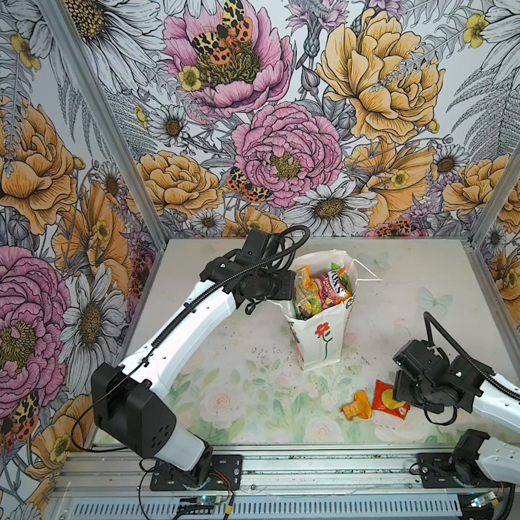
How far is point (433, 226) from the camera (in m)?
1.246
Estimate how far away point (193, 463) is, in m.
0.630
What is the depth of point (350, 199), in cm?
113.8
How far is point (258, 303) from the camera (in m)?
0.685
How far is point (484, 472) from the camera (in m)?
0.634
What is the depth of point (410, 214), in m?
1.196
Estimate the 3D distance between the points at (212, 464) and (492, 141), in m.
1.158
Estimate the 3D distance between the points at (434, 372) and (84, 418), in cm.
55.3
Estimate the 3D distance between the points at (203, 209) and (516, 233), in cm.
104.5
